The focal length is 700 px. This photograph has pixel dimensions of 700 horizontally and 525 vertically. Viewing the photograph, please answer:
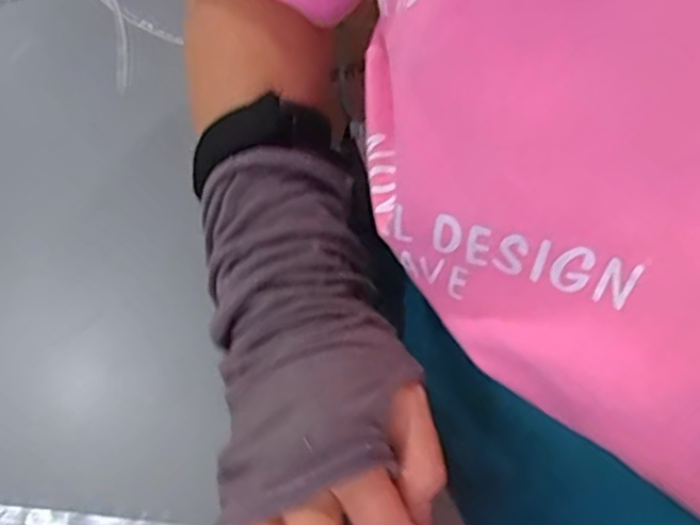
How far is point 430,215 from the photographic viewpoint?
0.278 m

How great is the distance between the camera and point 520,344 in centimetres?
27.9

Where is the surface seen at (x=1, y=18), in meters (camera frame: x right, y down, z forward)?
(-0.282, -0.194, 0.567)

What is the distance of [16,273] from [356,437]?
62.6 centimetres

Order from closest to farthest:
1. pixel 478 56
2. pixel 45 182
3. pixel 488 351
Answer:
pixel 478 56
pixel 488 351
pixel 45 182

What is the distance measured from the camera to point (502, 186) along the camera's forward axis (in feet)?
0.831

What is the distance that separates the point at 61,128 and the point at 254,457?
0.545 metres

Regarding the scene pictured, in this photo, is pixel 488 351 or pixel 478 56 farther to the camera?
pixel 488 351

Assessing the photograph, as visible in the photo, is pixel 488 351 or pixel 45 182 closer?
pixel 488 351

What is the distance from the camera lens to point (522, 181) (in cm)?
24.9

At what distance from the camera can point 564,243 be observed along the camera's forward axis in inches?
9.87

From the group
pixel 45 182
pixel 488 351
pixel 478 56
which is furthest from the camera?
pixel 45 182

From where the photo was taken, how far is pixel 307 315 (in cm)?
31.0

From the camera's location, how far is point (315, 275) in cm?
31.9

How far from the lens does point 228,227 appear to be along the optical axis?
33.7 cm

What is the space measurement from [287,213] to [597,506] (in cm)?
20.2

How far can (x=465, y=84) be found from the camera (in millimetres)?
244

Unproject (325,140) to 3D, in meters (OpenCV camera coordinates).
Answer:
(-0.014, -0.059, 0.364)

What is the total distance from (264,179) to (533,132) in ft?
0.445

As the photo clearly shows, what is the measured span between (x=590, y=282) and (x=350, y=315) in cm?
10.1

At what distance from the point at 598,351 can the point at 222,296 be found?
6.67 inches

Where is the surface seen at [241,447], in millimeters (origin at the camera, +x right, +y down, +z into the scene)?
(-47, 80, 290)
